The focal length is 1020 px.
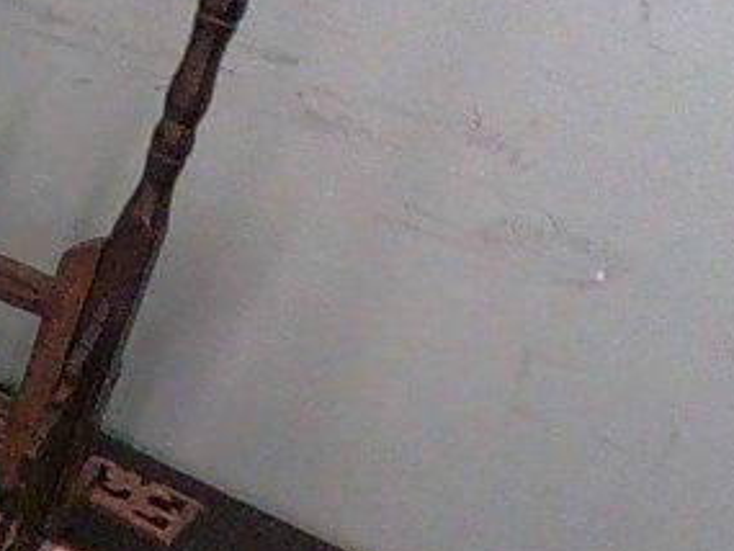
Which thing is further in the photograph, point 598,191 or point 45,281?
point 598,191

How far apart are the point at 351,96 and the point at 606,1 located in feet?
0.313

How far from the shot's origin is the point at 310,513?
443 mm

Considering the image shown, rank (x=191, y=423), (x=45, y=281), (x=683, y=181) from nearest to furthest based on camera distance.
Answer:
(x=45, y=281) < (x=683, y=181) < (x=191, y=423)

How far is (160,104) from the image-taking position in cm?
40.9

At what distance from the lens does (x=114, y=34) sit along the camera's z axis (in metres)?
0.405

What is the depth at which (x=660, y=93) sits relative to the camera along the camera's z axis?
0.379m

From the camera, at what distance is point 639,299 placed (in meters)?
0.399

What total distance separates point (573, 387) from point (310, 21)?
17.5 centimetres

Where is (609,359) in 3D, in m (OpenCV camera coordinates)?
(0.093, 0.033, 0.406)

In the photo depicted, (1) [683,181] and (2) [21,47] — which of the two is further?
(2) [21,47]

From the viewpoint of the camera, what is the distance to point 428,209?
1.322ft

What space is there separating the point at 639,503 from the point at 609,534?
0.019 meters

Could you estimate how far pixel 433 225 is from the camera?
0.404 m

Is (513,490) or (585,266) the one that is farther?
(513,490)

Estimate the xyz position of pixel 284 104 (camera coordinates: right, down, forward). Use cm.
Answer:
(-3.3, -6.6, 40.1)

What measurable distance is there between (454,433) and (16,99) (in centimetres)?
23.0

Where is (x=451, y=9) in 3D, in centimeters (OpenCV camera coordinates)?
(2.9, -9.5, 38.3)

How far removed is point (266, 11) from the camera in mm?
394

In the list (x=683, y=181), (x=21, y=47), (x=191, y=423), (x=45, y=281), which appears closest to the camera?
(x=45, y=281)

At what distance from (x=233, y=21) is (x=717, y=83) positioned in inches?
7.16

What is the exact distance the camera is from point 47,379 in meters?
0.303

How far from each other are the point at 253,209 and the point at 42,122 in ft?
0.319
